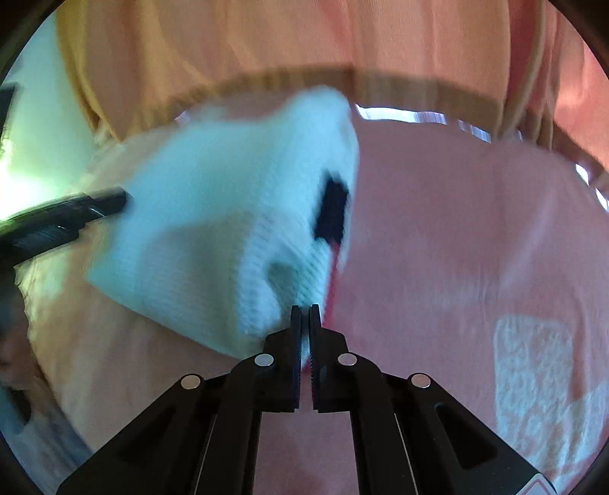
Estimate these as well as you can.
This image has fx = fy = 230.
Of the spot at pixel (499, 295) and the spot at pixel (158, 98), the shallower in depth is the spot at pixel (499, 295).
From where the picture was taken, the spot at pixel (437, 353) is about 126 millimetres away.
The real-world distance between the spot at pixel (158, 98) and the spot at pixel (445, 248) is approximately 648 millimetres.
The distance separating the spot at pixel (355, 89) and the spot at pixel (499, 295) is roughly 376 millimetres.
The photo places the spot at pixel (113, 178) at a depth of 370 millimetres.
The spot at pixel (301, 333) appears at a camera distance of 97 millimetres.
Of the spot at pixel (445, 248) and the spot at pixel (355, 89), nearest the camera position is the spot at pixel (445, 248).
